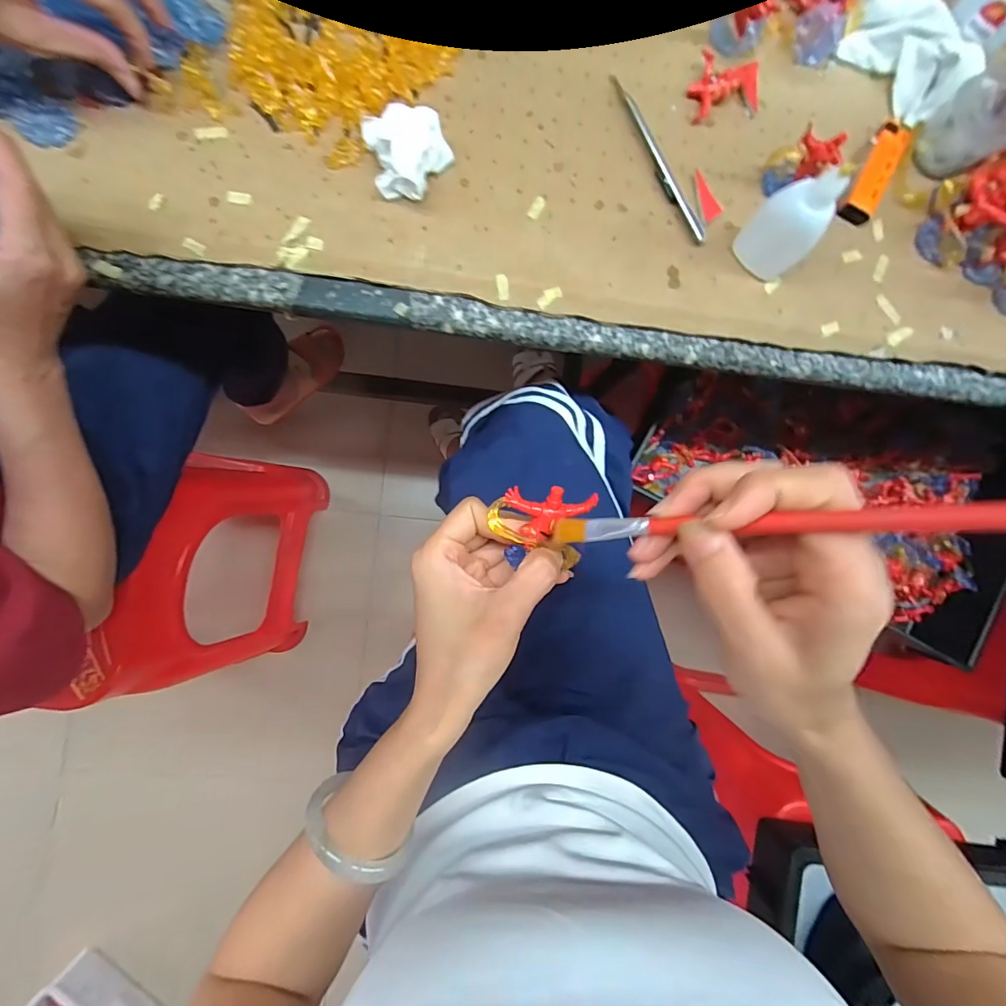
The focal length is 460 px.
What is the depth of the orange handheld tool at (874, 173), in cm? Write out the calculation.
Opposite edges: (900, 124), (849, 223)
Real span across the view ≈ 8.4 cm
Span in pixels = sqrt((900 - 849)^2 + (223 - 124)^2) = 111 px
Distance from the camera = focal length * real span / span in pixels = 460 * 8.4 / 111 = 34.8 cm
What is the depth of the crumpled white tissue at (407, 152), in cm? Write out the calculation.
Opposite edges: (407, 104), (407, 200)
Real span across the view ≈ 6.6 cm
Span in pixels = 200 - 104 = 96 px
Distance from the camera = focal length * real span / span in pixels = 460 * 6.6 / 96 = 31.6 cm
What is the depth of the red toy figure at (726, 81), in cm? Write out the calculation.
Opposite edges: (705, 48), (705, 121)
Real span across the view ≈ 5.4 cm
Span in pixels = 121 - 48 = 73 px
Distance from the camera = focal length * real span / span in pixels = 460 * 5.4 / 73 = 34.0 cm
